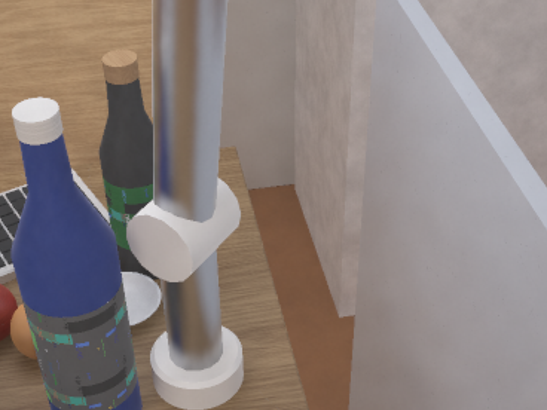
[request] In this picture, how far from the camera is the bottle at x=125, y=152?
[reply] ~32.5 inches
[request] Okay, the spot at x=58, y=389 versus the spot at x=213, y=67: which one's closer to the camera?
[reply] the spot at x=213, y=67
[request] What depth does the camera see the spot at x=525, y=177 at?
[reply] ~28.1 inches
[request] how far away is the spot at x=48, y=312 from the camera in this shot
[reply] ~26.0 inches
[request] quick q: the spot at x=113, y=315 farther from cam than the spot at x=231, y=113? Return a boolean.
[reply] false
